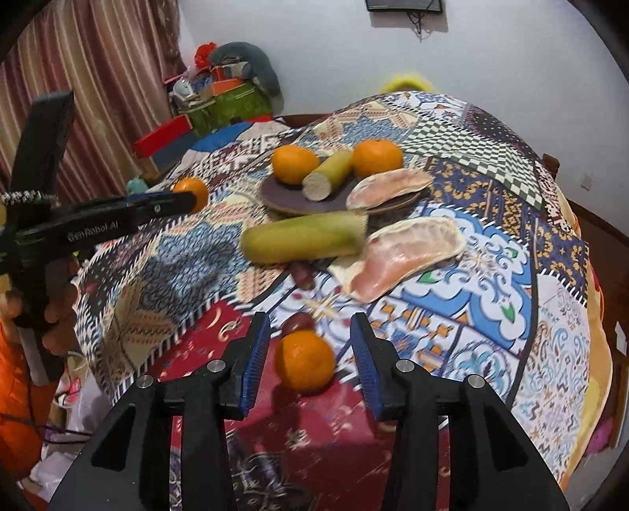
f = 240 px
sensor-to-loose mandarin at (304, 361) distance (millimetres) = 112
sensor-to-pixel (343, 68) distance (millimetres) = 1121
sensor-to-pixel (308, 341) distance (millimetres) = 119
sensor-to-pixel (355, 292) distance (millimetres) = 179
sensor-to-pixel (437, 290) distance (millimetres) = 167
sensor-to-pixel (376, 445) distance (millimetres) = 104
